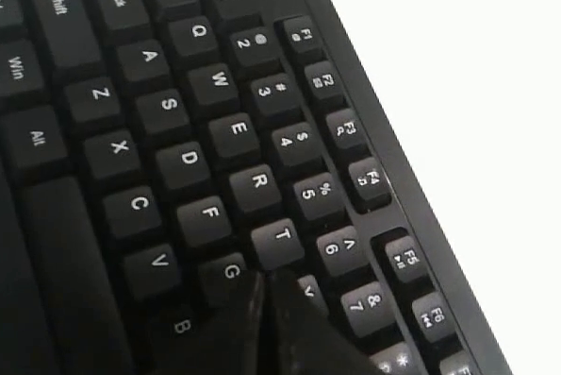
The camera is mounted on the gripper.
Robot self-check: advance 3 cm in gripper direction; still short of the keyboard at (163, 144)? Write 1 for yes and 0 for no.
1

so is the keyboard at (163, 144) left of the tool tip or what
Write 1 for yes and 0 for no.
1

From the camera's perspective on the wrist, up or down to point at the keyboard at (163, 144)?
Up

